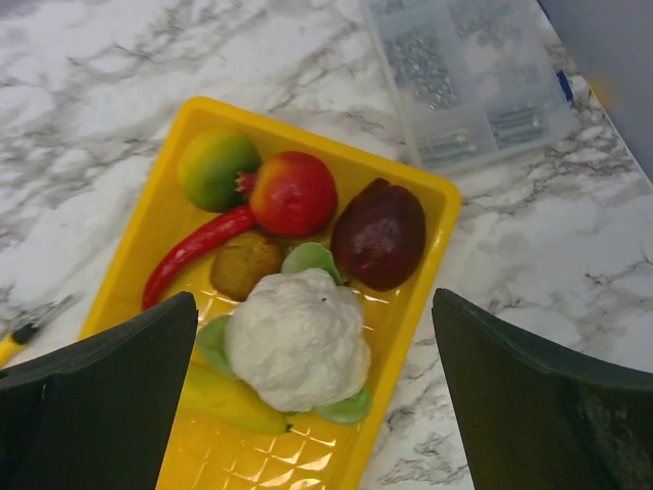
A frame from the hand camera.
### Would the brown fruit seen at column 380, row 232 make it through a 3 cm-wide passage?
no

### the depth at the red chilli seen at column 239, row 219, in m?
approx. 0.350 m

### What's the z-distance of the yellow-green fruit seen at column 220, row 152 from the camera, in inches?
approx. 12.7 in

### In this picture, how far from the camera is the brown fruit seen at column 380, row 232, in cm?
approx. 30.2 cm

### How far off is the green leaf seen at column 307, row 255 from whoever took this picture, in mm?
approx. 325 mm

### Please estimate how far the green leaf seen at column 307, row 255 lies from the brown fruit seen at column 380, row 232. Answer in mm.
approx. 63 mm

